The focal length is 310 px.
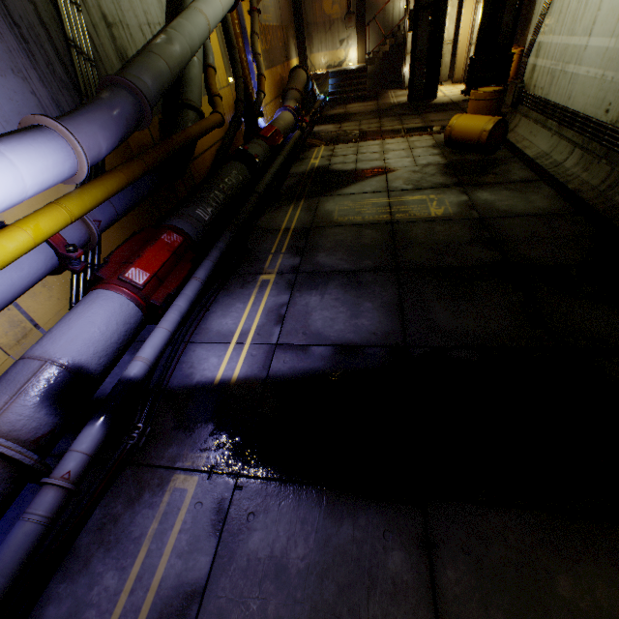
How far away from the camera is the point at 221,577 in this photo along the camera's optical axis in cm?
214

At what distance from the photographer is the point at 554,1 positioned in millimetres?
6883

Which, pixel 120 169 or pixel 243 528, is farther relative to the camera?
pixel 120 169

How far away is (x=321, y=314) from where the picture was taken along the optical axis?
4039 millimetres

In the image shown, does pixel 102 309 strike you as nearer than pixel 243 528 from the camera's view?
No

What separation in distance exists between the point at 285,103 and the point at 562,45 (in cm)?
905

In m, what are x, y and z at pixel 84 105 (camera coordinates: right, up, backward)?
(-2.47, 2.24, -3.40)

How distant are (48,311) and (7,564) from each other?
2.88 meters

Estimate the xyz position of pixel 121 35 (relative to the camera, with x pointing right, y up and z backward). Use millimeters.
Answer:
(-3170, 4620, -5215)

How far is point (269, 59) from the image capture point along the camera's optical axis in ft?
42.5

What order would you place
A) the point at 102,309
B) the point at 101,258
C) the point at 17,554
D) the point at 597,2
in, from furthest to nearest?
1. the point at 597,2
2. the point at 101,258
3. the point at 102,309
4. the point at 17,554

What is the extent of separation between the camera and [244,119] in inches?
410

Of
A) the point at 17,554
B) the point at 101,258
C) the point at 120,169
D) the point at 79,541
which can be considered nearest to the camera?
the point at 17,554

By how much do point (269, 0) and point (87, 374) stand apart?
16797 millimetres

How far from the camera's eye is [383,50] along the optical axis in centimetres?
1620

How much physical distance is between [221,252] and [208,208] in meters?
1.11

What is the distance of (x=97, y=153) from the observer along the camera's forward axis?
11.0 feet

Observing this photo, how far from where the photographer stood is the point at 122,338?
11.7 feet

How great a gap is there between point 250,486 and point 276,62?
16.9 m

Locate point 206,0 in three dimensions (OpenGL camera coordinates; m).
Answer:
(-1.92, 5.77, -5.78)

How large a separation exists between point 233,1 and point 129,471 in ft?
29.9

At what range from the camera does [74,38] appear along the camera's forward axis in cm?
432

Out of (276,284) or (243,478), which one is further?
(276,284)
